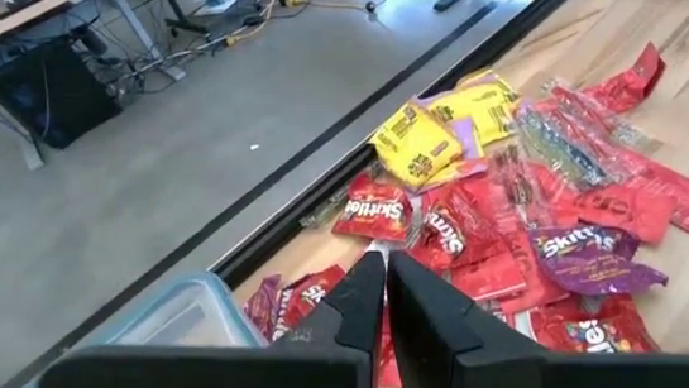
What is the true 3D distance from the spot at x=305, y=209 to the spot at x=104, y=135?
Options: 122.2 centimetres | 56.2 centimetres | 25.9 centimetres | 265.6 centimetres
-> 265.6 centimetres
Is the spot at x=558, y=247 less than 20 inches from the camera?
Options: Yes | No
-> Yes
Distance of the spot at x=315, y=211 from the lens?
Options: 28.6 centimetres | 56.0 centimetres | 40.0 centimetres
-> 40.0 centimetres
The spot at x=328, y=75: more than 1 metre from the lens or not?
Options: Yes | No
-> Yes
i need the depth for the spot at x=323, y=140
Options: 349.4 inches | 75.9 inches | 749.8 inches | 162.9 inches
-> 75.9 inches
